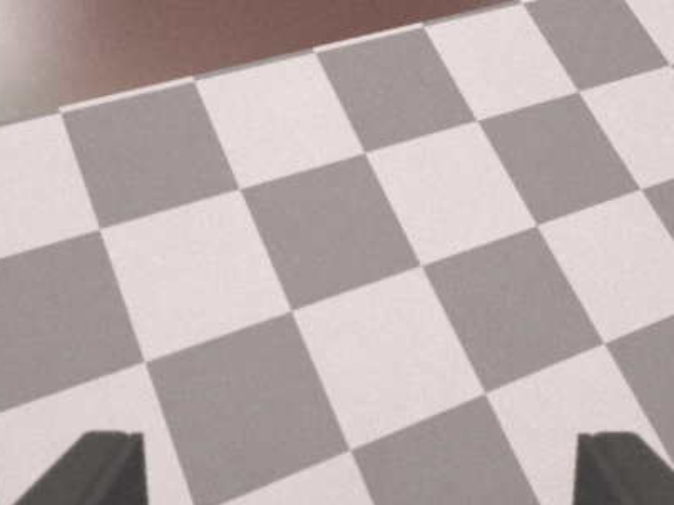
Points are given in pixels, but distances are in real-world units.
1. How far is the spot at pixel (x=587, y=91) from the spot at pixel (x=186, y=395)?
approximately 15.0 centimeters
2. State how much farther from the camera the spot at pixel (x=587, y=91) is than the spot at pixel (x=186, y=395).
approximately 5.7 centimeters
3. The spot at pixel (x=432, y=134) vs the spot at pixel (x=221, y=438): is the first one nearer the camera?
no
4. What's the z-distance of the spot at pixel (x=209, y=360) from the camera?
approximately 17.2 centimeters
